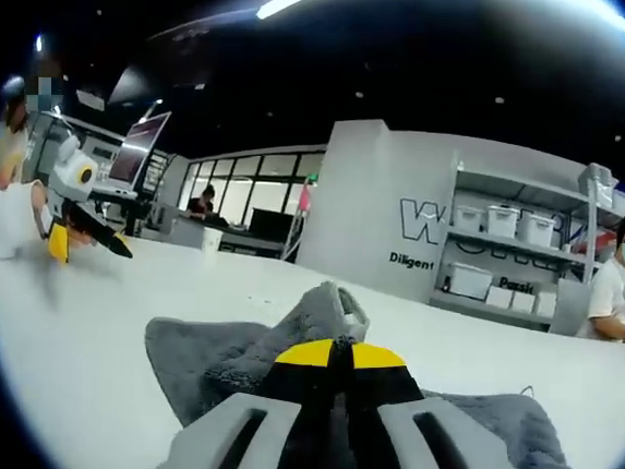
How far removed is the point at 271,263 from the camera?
39.29 inches

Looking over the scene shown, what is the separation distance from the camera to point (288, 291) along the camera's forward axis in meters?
0.57

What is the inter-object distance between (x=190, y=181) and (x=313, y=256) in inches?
206.50

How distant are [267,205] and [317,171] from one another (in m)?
1.24

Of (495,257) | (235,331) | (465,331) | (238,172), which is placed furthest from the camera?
(238,172)

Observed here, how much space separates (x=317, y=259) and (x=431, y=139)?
2123mm

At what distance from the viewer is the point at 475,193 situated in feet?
6.62

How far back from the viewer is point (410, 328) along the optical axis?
0.45 metres

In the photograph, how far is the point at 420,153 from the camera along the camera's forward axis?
8.208 ft

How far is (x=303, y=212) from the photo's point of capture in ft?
9.53

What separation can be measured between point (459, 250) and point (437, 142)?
1.36 m

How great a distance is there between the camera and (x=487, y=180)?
163.7cm

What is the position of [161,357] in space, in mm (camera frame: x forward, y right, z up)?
(147, -133, -104)

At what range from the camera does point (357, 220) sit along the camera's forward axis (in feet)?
9.05

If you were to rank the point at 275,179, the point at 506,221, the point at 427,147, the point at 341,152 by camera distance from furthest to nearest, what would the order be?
the point at 275,179 > the point at 341,152 > the point at 427,147 > the point at 506,221

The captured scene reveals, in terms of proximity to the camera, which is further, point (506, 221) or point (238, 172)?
point (238, 172)

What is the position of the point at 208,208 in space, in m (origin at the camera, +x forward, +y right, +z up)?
(3.242, -1.572, 0.385)

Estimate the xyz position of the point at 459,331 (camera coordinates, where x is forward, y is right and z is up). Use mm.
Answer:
(470, 374, -252)

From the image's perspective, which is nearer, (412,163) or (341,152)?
(412,163)

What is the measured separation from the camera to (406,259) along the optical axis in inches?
95.28

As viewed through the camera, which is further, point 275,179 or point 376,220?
point 275,179

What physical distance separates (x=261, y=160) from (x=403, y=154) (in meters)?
3.30

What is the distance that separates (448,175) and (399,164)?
2.063ft
